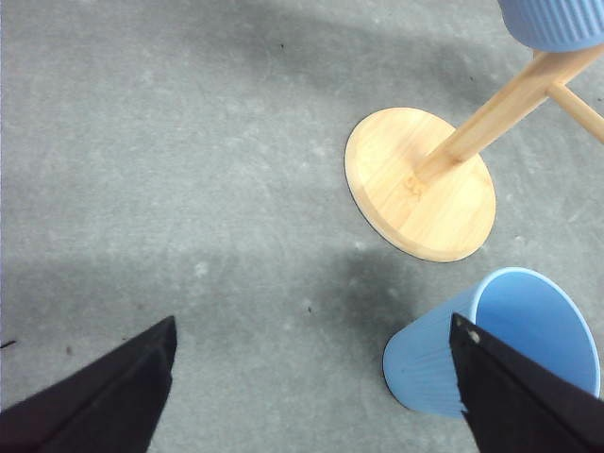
What depth does the camera see the spot at column 6, row 105 at?
11.0 inches

Which has more distance from the camera: the spot at column 453, row 355 or the spot at column 396, row 243?
the spot at column 396, row 243

dist the spot at column 6, row 105 to the spot at column 453, row 355?
12.2 inches

Quick one: depth of the spot at column 275, row 245?
12.3 inches

How far does the camera sit from the spot at column 262, row 335?
11.1 inches

Depth of the spot at column 295, row 210 from the viewer?
13.0 inches

Does the gap between the lens and the spot at column 299, row 268 exceed 20 inches?
nope

